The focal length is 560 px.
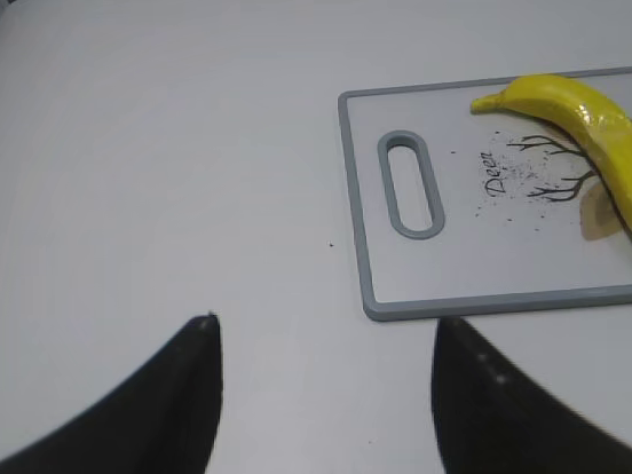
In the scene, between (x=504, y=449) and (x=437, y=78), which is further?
(x=437, y=78)

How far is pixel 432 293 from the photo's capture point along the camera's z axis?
378 mm

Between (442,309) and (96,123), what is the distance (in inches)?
13.72

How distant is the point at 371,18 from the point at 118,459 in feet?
1.90

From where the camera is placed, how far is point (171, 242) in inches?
16.71

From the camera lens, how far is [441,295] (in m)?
0.38

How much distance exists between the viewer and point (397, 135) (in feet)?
1.53

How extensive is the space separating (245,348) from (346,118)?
0.22 meters

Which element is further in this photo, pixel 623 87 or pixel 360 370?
pixel 623 87

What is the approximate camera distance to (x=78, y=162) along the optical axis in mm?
481

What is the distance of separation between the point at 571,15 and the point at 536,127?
0.605 feet

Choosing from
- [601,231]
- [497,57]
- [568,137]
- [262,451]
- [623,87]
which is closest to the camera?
[262,451]

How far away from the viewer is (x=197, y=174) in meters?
0.46

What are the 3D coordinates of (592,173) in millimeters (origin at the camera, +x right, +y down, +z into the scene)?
(211, -49, 430)

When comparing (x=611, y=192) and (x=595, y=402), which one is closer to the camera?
(x=595, y=402)

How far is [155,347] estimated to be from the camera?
37.5 cm

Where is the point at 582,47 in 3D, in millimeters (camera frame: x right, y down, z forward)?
(254, -181, 532)

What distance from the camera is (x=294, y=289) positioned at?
394mm

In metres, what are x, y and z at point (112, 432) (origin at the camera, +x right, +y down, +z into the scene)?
(-0.027, 0.026, 0.077)

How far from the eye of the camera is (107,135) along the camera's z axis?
0.50m

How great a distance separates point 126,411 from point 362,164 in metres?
0.39

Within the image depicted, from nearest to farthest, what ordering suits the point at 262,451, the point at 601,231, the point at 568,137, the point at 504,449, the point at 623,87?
the point at 504,449 → the point at 262,451 → the point at 601,231 → the point at 568,137 → the point at 623,87

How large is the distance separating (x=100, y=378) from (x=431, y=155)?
29.2 cm
